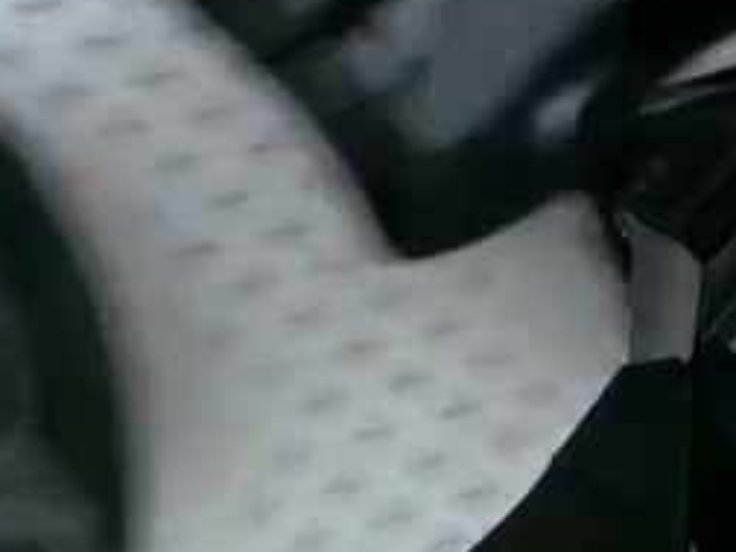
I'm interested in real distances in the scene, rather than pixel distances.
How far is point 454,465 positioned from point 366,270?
41mm

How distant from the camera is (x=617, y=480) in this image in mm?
70

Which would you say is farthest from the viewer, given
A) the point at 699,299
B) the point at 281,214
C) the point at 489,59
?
the point at 281,214

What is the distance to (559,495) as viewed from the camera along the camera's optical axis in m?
0.069

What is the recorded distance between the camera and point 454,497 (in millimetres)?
185

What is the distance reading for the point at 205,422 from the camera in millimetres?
183

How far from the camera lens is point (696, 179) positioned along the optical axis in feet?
0.351

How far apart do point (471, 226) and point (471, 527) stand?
0.215ft

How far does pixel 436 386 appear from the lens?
0.185m

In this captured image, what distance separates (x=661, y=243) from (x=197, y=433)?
10.6 cm

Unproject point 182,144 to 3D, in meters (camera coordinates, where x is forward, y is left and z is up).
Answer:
(0.181, 0.032, 0.024)

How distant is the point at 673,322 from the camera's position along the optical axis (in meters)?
0.103

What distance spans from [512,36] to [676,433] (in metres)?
0.100

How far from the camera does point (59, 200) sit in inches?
7.09

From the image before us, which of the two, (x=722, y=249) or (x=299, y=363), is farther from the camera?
(x=299, y=363)

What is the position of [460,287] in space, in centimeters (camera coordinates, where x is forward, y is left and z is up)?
(18.5, -1.8, -0.2)

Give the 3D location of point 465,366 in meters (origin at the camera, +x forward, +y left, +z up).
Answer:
(0.185, -0.019, -0.017)

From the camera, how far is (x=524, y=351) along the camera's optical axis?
18.5 centimetres

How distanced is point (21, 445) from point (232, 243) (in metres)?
0.046

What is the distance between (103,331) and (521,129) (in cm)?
7.5

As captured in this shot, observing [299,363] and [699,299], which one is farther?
[299,363]

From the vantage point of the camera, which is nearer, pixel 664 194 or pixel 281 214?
pixel 664 194

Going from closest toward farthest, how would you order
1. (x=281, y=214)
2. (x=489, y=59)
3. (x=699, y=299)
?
(x=699, y=299), (x=489, y=59), (x=281, y=214)
